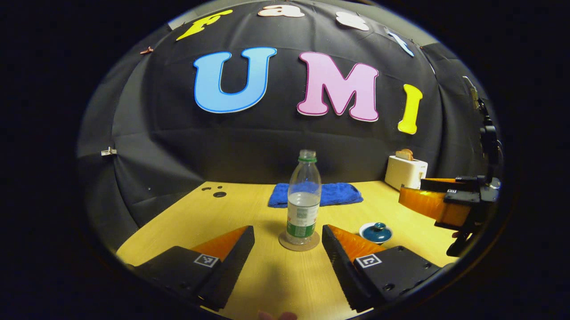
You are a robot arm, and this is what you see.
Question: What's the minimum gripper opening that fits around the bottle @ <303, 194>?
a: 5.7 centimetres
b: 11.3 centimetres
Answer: a

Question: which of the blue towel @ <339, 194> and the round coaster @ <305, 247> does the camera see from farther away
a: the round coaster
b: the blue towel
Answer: b

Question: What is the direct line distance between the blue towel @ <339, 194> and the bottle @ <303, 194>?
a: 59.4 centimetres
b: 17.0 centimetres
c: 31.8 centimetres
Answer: c

